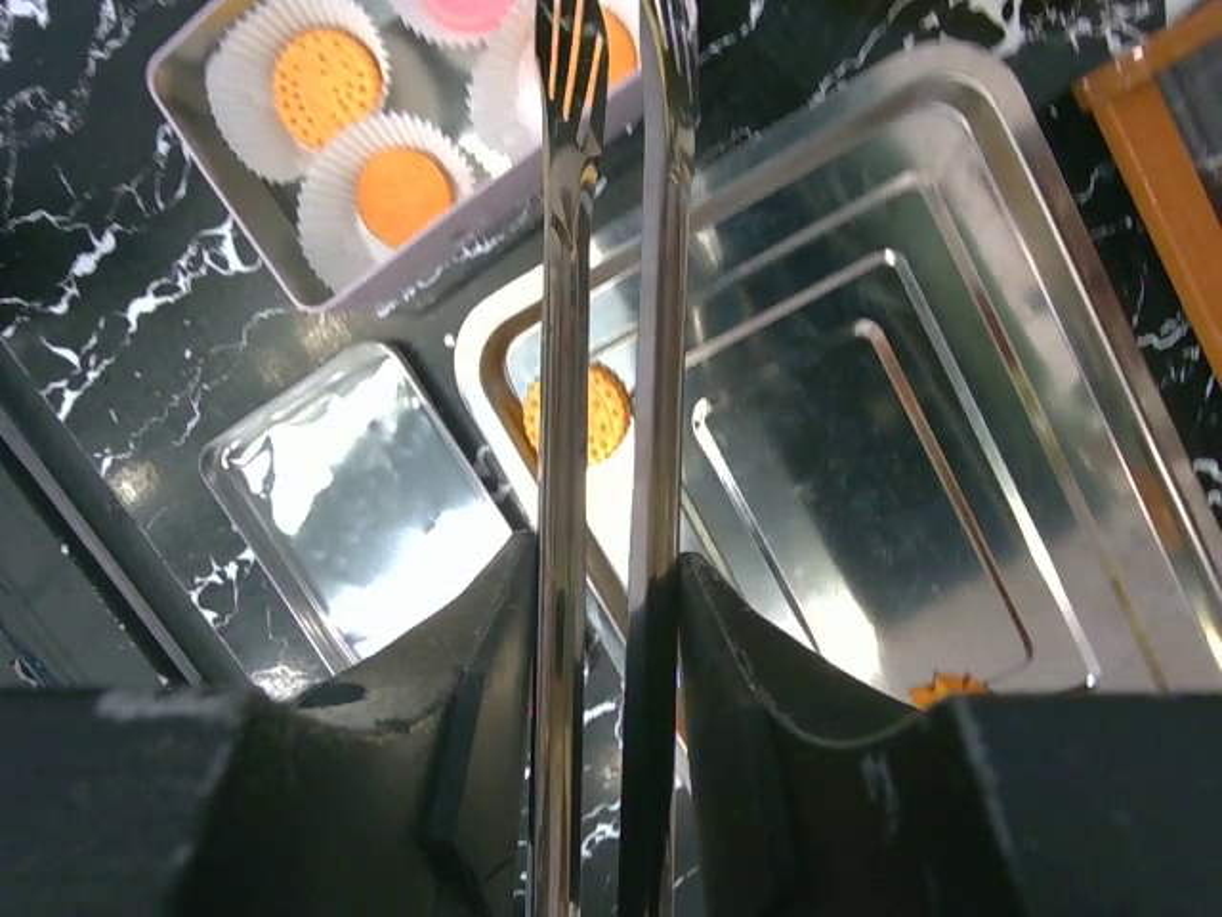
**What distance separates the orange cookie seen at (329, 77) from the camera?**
31.2 cm.

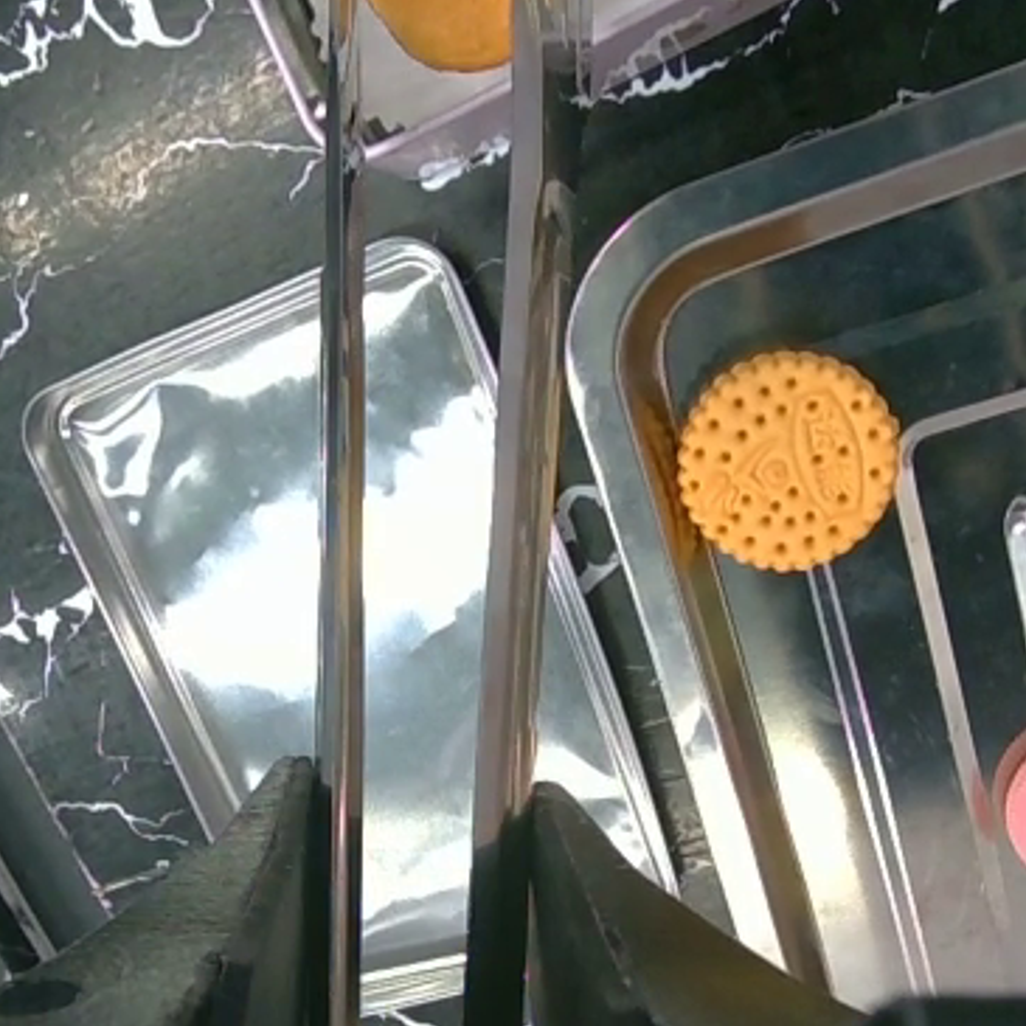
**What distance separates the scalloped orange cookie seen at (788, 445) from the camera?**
24.3 cm.

